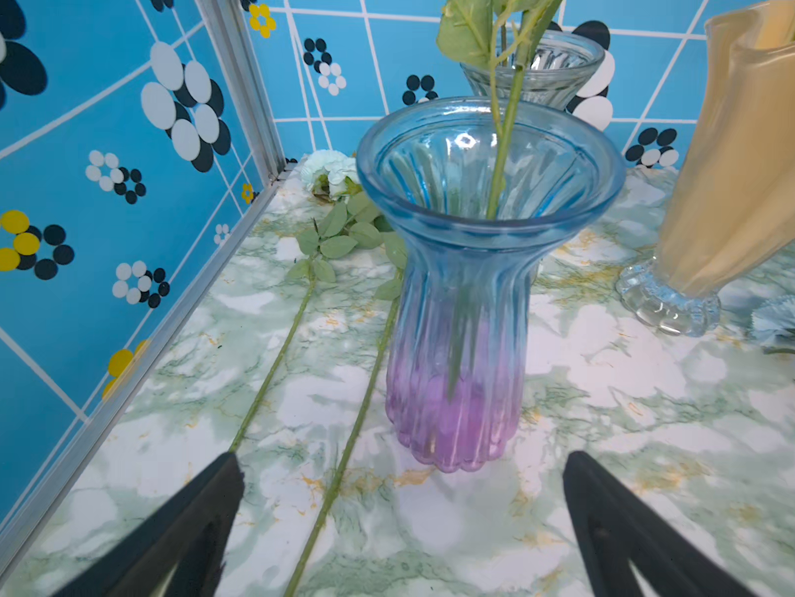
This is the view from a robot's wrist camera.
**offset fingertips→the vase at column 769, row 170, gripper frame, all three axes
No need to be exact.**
right by 241 millimetres, up by 50 millimetres, forward by 159 millimetres

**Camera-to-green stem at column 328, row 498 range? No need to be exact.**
248 millimetres

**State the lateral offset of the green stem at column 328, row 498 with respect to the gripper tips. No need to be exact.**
left by 50 millimetres

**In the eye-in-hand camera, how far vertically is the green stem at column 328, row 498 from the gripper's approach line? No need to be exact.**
down by 160 millimetres

